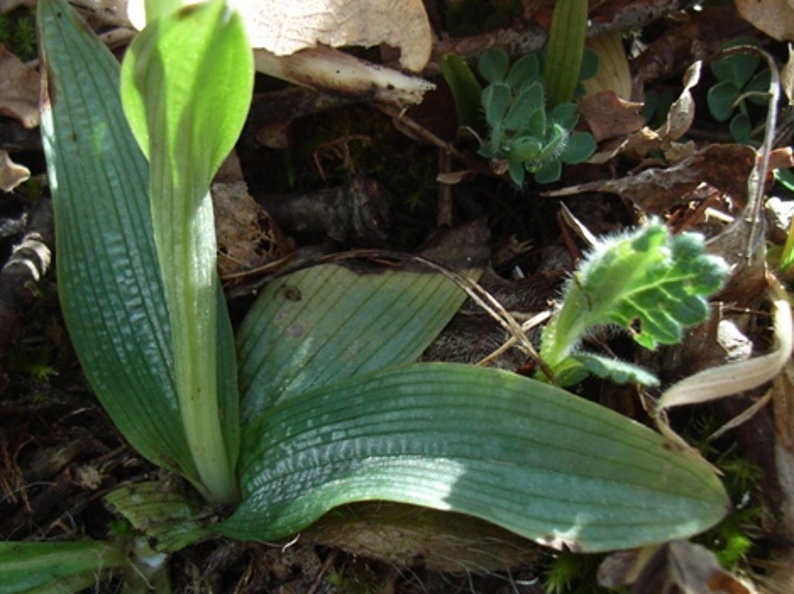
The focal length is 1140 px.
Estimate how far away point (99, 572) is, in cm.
16.8
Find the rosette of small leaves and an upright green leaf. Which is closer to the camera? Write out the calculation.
Rosette of small leaves: at (527, 122), depth ~ 17.5 cm
Upright green leaf: at (183, 222), depth ~ 14.4 cm
Compare the depths: 14.4 < 17.5
Closer to the camera: upright green leaf
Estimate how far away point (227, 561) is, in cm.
16.6
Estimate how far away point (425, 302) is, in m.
0.173
